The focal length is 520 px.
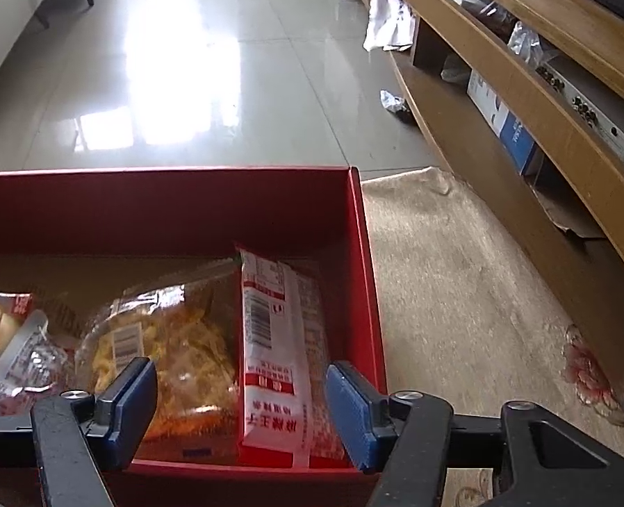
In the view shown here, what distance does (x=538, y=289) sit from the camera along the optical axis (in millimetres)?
322

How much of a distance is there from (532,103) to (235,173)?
14.13 inches

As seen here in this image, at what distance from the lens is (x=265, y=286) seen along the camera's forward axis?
27.4 centimetres

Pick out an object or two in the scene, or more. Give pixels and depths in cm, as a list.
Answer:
- beige patterned cloth (454,296): 31.5 cm
- wooden TV stand (545,98): 46.6 cm
- red-and-white packet (278,338): 25.7 cm

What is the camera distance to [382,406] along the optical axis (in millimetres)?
99

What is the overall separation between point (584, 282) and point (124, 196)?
1.622 ft

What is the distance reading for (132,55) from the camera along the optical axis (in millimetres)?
1121

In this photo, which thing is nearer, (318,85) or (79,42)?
(318,85)

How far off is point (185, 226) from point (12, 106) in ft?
2.934

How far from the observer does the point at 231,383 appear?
0.239 metres

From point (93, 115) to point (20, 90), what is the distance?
0.255 m

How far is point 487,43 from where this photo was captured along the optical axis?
55.8 cm

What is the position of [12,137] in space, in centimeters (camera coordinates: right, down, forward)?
(-57.1, -22.8, 86.3)

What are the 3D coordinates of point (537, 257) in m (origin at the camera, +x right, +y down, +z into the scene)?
(0.260, 0.004, 0.558)

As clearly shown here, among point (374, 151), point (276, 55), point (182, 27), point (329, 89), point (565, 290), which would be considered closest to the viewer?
point (565, 290)

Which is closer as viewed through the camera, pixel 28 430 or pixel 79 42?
pixel 28 430

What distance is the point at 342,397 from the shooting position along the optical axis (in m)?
0.112

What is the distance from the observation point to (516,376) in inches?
10.97
